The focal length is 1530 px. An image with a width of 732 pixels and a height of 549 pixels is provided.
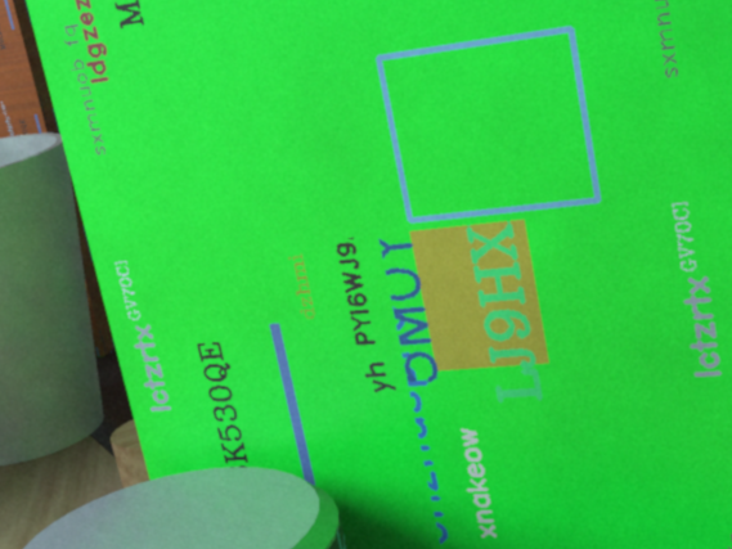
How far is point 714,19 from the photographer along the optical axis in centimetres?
33.6

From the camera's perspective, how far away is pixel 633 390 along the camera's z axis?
37.0 centimetres

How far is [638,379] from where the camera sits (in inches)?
14.51

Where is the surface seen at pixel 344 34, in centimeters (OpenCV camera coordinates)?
(-0.5, -5.7, 36.5)

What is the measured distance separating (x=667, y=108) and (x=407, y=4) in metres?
0.07

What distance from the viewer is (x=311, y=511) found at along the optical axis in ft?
1.21

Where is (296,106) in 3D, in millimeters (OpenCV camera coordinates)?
(-17, -41, 375)

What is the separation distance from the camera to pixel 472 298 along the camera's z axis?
0.38m

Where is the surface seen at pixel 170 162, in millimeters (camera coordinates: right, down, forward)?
(-50, -29, 391)

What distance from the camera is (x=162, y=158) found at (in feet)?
1.28

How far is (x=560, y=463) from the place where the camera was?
382mm

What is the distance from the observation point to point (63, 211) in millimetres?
542

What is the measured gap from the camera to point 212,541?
1.195 ft
